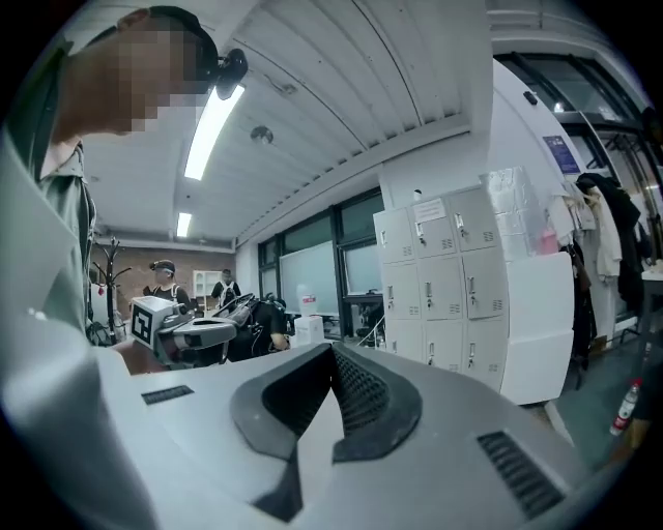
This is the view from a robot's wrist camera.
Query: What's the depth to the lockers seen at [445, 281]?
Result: about 0.93 meters
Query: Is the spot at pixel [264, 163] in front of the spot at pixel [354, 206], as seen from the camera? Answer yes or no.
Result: yes
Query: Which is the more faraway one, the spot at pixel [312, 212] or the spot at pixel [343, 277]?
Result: the spot at pixel [312, 212]
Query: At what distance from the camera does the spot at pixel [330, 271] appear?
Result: about 2.50 meters
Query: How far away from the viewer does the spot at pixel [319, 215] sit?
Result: about 2.70 meters
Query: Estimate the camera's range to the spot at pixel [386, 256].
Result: about 1.21 meters
